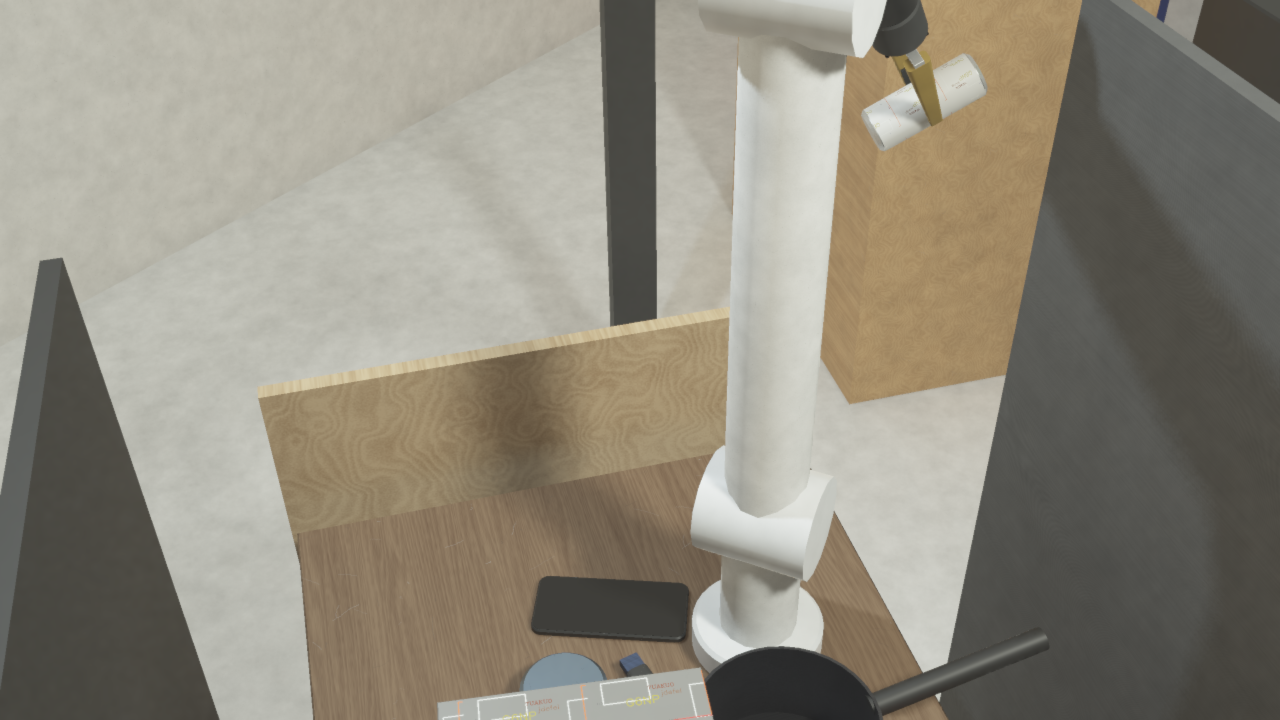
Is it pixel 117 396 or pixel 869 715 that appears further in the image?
pixel 117 396

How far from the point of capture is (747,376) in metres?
1.086

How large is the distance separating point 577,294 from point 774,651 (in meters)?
2.174

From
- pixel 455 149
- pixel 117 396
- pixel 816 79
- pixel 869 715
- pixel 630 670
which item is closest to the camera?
pixel 816 79

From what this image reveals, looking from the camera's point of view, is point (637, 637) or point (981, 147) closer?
point (637, 637)

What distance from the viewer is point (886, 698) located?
1165 millimetres

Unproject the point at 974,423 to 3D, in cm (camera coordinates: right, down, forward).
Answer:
(74.3, 14.1, 291.2)

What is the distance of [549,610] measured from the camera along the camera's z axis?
1.365m

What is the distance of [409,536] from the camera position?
1463 mm

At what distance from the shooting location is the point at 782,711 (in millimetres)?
1264

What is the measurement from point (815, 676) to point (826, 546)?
242mm

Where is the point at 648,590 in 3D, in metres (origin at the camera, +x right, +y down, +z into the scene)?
(0.009, 0.244, 1.385)

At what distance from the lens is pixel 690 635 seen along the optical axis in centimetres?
134.7

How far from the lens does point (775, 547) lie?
1.177 m

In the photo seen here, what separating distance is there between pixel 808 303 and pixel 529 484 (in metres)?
0.633

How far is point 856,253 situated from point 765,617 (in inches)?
63.50

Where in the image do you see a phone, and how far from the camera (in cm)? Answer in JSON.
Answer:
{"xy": [611, 609], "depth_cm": 136.5}

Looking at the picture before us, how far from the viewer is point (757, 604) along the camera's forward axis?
1.249 m
